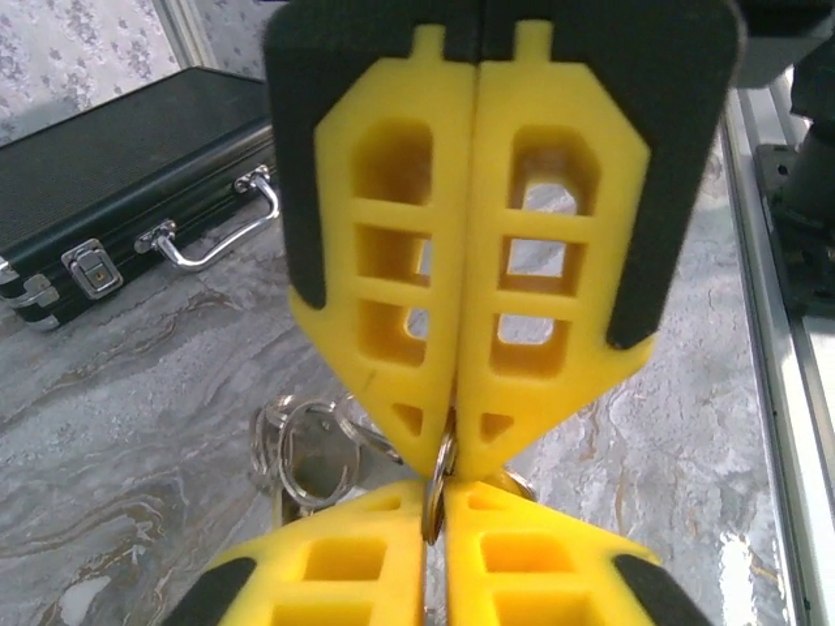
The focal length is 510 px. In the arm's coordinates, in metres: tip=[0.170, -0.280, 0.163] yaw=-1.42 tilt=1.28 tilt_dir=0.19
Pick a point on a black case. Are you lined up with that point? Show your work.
Black case: pixel (158, 155)
Going straight down, the gripper lands at: (431, 506)
Error right in the picture: about -0.227 m
Error up in the picture: about 0.336 m
Picture right, in the arm's axes = (cos(yaw), sin(yaw)) = (cos(-1.42), sin(-1.42)) = (0.150, -0.989)
Picture up, in the arm's axes = (-sin(yaw), cos(yaw)) = (0.989, 0.150)
Move = error right * picture right + error up * picture up = -0.227 * (0.150, -0.989) + 0.336 * (0.989, 0.150) = (0.298, 0.275) m
New position = tip + move = (0.170, -0.280) + (0.298, 0.275) = (0.468, -0.005) m
Distance to move = sqrt(0.298^2 + 0.275^2) = 0.405 m
Lined up (within 0.02 m)? 0.405 >= 0.02, so no
